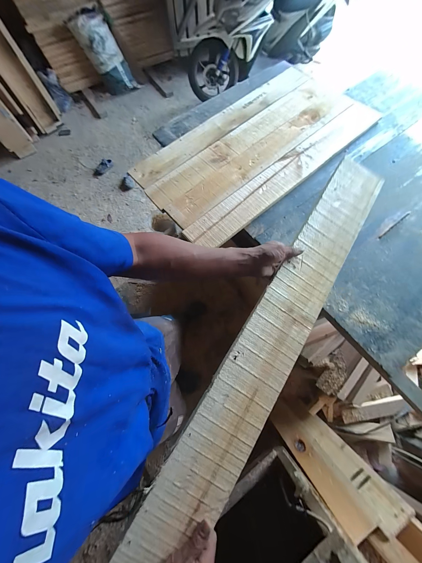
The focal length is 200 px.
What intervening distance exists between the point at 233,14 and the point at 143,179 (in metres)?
1.71

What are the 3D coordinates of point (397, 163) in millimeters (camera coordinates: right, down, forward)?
(749, -474, 818)

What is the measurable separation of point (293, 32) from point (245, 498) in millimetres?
3391

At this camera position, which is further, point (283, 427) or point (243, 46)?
point (243, 46)

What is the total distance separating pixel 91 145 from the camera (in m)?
2.04

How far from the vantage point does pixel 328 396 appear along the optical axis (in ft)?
3.34

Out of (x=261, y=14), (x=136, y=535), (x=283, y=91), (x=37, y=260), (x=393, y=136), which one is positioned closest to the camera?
(x=37, y=260)

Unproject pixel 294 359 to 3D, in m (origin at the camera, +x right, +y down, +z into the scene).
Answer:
(0.177, 0.164, 0.431)

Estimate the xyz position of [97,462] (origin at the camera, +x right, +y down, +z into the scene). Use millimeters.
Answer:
(-132, 210, 237)

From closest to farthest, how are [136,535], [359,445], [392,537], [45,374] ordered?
[45,374] → [136,535] → [392,537] → [359,445]

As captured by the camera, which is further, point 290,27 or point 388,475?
point 290,27

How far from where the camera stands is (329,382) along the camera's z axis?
1005mm

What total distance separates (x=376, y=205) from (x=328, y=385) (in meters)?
0.83

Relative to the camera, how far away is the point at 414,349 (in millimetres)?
592

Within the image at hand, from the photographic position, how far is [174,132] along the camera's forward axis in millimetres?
949

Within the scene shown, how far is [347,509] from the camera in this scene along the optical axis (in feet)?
2.50

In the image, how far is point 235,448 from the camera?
14.99 inches

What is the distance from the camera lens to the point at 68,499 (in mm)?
190

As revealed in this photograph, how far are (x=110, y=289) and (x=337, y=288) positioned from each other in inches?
26.29

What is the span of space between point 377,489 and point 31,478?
117.2 centimetres

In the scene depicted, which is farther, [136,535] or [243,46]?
[243,46]

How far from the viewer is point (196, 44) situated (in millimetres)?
1919

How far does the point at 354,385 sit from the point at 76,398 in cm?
121.1
